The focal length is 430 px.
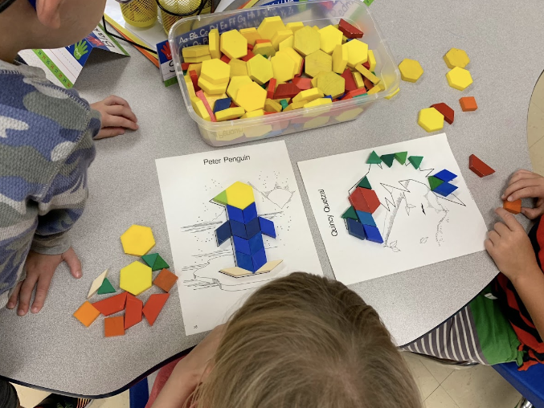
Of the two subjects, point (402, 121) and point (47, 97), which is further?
point (402, 121)

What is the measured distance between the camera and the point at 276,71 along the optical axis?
0.81 m

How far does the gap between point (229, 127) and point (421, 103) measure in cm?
42

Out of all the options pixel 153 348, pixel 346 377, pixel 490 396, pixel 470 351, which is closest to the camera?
pixel 346 377

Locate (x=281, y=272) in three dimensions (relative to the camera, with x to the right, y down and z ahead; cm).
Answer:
(2, 11, 70)

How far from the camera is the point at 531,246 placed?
771 mm

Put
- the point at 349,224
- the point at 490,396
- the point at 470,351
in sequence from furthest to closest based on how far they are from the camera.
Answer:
the point at 490,396 → the point at 470,351 → the point at 349,224

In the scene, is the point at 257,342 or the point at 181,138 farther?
the point at 181,138

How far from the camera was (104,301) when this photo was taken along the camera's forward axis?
0.63m

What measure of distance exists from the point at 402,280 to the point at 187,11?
63cm

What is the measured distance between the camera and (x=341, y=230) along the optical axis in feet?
2.44

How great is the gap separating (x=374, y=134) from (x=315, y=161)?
141 millimetres

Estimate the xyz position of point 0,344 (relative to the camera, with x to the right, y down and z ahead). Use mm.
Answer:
(-381, 198, 593)

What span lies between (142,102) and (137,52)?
0.12 meters

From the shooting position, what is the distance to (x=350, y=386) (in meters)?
0.42

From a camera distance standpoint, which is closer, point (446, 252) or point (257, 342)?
point (257, 342)

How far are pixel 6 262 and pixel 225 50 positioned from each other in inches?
19.9

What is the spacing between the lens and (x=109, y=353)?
1.99 feet

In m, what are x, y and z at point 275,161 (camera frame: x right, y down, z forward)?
(0.01, -0.08, 0.79)

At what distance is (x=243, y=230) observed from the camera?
2.33 feet

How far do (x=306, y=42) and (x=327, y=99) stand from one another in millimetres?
136

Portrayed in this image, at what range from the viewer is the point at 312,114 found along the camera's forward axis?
77cm

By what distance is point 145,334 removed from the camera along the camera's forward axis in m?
0.62
